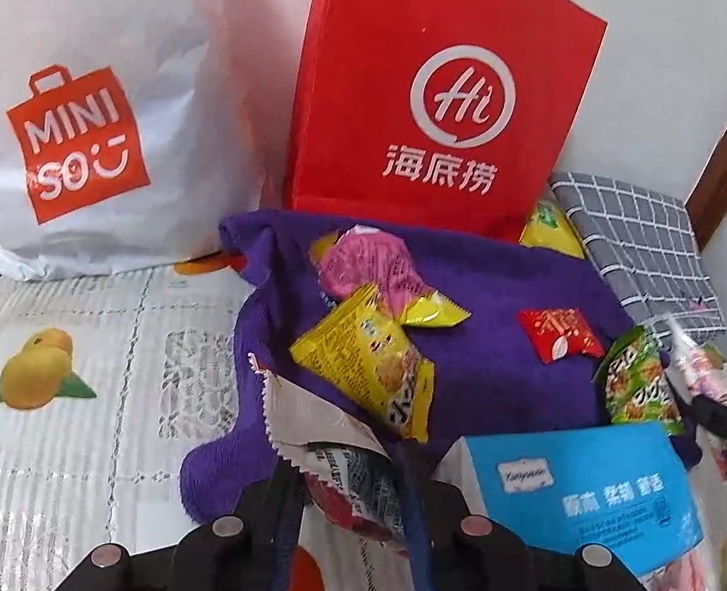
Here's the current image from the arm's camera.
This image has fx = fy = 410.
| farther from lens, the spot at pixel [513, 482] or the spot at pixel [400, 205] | the spot at pixel [400, 205] |
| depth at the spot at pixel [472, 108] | 27.6 cm |
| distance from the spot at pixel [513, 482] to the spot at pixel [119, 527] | 17.8 cm |
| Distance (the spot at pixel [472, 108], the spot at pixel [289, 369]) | 22.9 cm |
